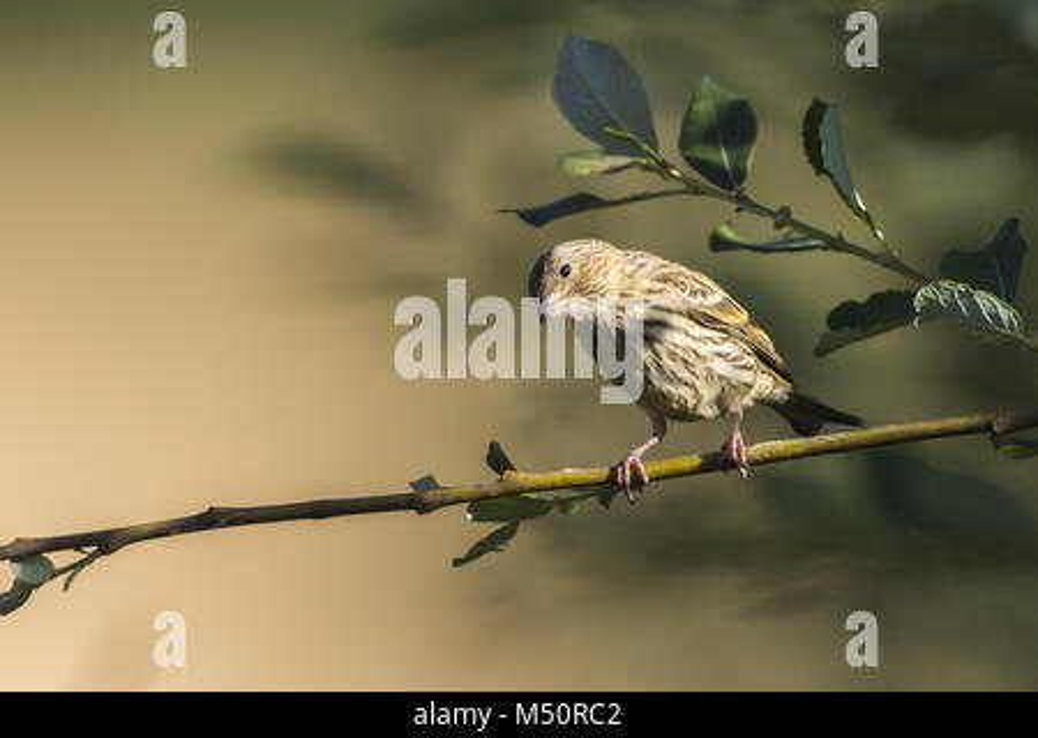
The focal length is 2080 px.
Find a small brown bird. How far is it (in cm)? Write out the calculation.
Location: (679, 344)
Endpoints: (550, 250), (813, 434)
Span in the image = √((813 - 550)² + (434 - 250)²) = 321 px
Actual span ≈ 9.7 cm
Distance from the camera = focal length × actual span / span in the image = 2080 × 9.7 / 321 = 62.9 cm
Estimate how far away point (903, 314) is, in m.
0.39
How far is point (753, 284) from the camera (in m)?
0.51
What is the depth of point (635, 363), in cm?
62.7
